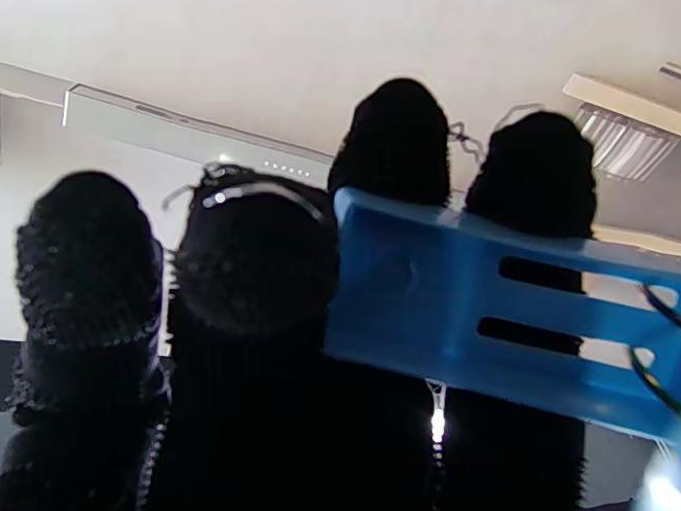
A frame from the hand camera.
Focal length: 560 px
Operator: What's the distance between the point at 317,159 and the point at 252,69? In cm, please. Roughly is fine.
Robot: Looks like 14 centimetres.
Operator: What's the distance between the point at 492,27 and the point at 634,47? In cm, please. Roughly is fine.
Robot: Looks like 18 centimetres.
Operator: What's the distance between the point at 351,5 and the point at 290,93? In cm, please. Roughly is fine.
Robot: Looks like 12 centimetres.
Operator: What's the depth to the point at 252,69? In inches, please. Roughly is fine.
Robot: Approximately 25 inches.
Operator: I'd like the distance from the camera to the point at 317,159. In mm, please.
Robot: 718 millimetres.
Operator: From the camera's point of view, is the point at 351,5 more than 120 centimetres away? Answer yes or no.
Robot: no
